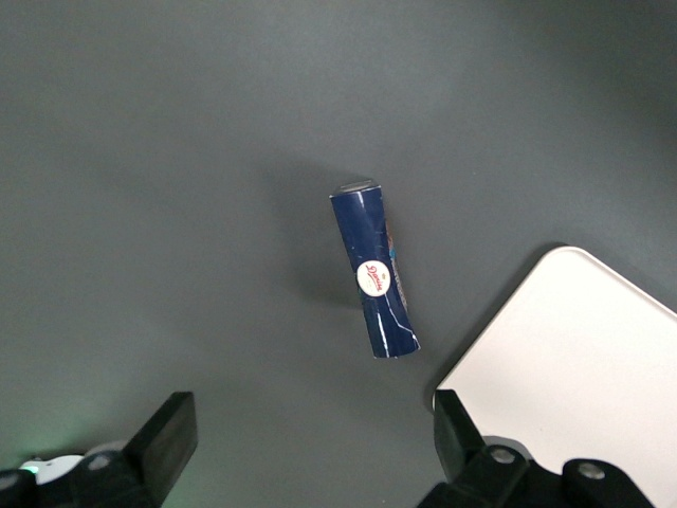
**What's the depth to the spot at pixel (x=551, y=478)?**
4.0 in

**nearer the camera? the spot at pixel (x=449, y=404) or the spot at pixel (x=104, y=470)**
the spot at pixel (x=104, y=470)

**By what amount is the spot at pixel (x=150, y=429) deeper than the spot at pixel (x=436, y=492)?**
1.5 in

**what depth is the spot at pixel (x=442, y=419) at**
5.3 in

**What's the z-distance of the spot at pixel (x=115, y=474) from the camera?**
3.9 in

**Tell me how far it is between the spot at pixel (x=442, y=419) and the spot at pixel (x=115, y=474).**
3.7 in

